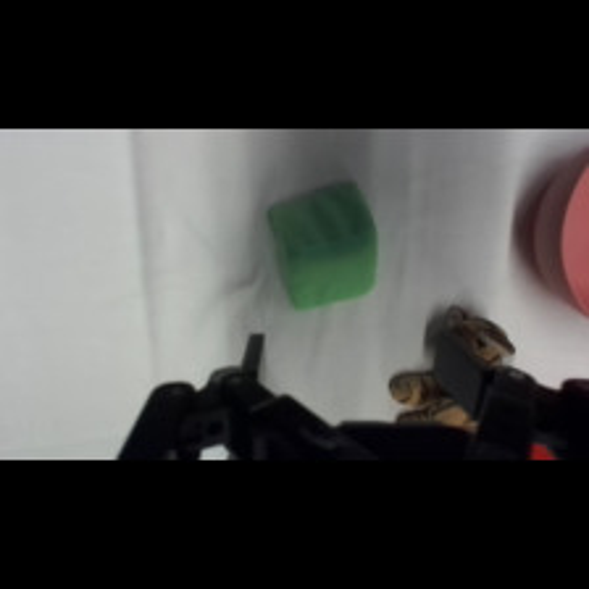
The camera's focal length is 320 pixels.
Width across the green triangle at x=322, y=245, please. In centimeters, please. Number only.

8

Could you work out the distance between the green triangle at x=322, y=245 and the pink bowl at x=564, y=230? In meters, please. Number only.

0.18

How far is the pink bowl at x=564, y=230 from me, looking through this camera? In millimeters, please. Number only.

240

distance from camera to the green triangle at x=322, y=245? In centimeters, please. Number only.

25

